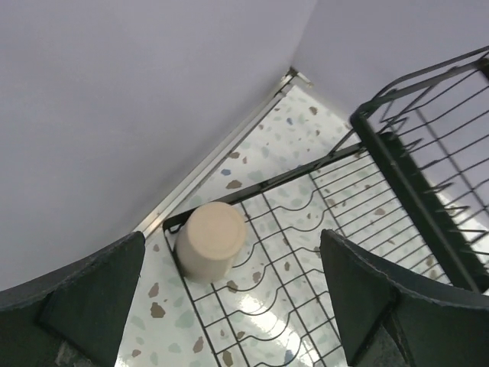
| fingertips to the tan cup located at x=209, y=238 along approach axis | 77 mm |
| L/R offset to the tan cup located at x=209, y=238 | Left by 30 mm |
